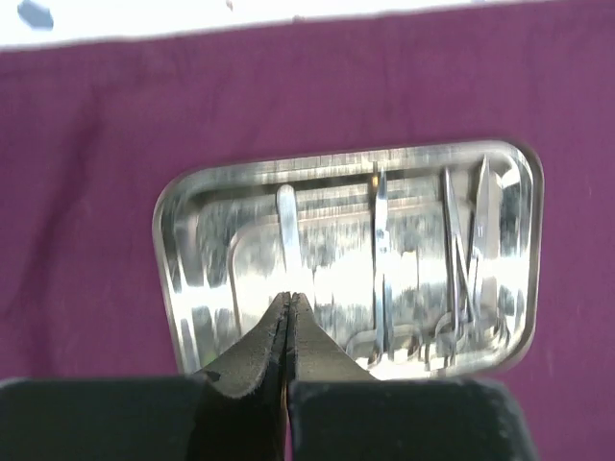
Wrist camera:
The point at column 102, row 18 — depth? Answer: 18.8 centimetres
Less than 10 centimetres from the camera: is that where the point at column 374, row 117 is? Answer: No
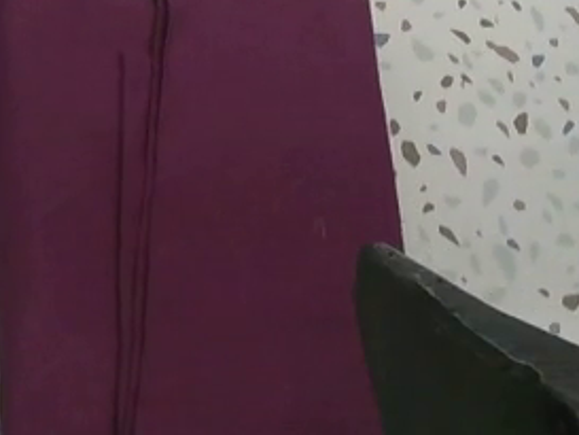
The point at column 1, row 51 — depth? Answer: 43.6 centimetres
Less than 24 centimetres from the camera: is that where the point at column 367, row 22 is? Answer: No
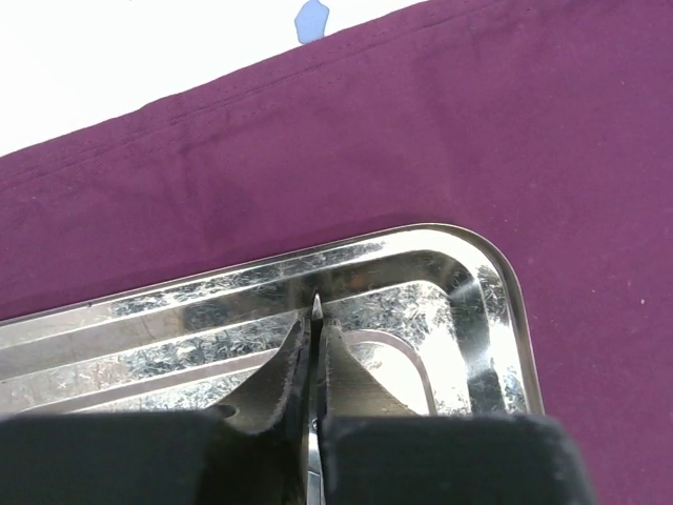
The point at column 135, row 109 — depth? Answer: 14.2 centimetres
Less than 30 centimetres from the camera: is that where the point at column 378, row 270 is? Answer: Yes
